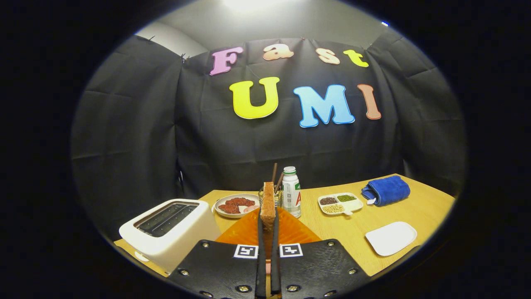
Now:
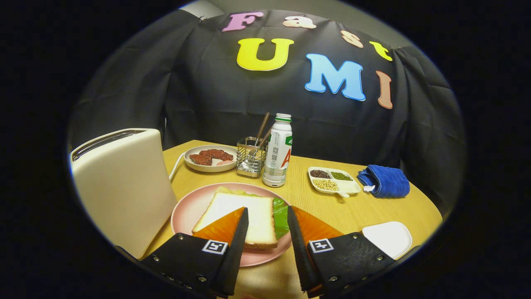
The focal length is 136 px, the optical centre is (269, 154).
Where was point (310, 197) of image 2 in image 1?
[322, 221]
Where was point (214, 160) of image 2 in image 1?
[240, 207]
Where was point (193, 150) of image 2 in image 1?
[220, 201]
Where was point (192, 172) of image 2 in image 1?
[226, 219]
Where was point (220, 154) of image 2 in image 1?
[243, 201]
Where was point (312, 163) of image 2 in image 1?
[321, 192]
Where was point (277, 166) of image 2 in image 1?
[293, 205]
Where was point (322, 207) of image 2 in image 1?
[333, 227]
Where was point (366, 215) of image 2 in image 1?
[370, 223]
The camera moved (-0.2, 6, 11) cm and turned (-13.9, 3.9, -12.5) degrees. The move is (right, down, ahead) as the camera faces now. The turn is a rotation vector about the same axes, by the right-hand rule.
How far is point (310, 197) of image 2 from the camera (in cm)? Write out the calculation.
Match in image 1: (322, 221)
Lens distortion: too large to triangulate
Depth by eye ≈ 31.4 cm
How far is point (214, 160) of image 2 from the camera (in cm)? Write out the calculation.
Match in image 1: (240, 207)
Lens distortion: too large to triangulate
Depth by eye ≈ 44.8 cm
